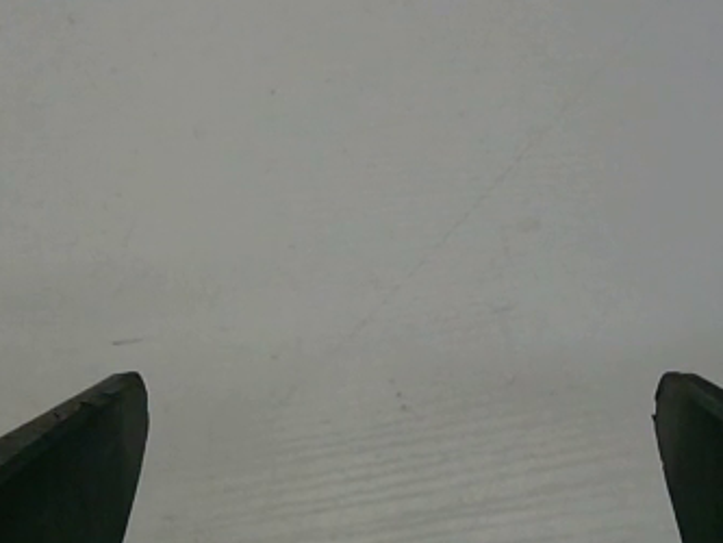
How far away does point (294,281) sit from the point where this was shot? 305 millimeters
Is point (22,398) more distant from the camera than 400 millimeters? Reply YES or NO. NO
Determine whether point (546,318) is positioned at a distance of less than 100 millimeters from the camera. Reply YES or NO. NO
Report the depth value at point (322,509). 272 millimeters
